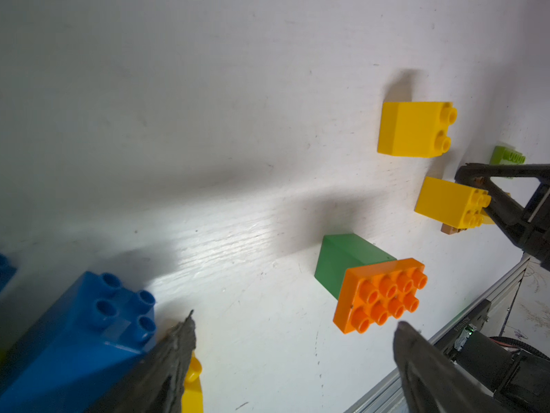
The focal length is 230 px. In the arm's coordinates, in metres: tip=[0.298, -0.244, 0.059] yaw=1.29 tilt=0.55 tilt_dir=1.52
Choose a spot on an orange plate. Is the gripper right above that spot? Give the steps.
Orange plate: at (378, 297)
Going straight down, the gripper lands at: (248, 267)
Error right in the image ≈ 0.051 m
Error up in the image ≈ -0.004 m
Image right, in the arm's axes = (cos(yaw), sin(yaw)) = (cos(1.29), sin(1.29)) = (0.277, 0.961)
Image up, in the arm's axes = (-sin(yaw), cos(yaw)) = (-0.961, 0.277)
Move = error right × image right + error up × image up = 0.051 × (0.277, 0.961) + (-0.004) × (-0.961, 0.277) = (0.018, 0.048) m
Target = tip + move = (0.298, -0.244) + (0.018, 0.048) = (0.316, -0.196) m
Distance to move = √(0.018² + 0.048²) = 0.051 m
Lined up (within 0.02 m)? 0.051 ≥ 0.02, so no
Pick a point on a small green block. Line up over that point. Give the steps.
Small green block: at (342, 261)
Going straight down, the gripper lands at: (248, 267)
Error right in the image ≈ 0.055 m
Error up in the image ≈ -0.003 m
Image right, in the arm's axes = (cos(yaw), sin(yaw)) = (cos(1.29), sin(1.29)) = (0.277, 0.961)
Image up, in the arm's axes = (-sin(yaw), cos(yaw)) = (-0.961, 0.277)
Move = error right × image right + error up × image up = 0.055 × (0.277, 0.961) + (-0.003) × (-0.961, 0.277) = (0.018, 0.052) m
Target = tip + move = (0.298, -0.244) + (0.018, 0.052) = (0.316, -0.192) m
Distance to move = √(0.018² + 0.052²) = 0.055 m
Lined up already (within 0.02 m)? 0.055 ≥ 0.02, so no
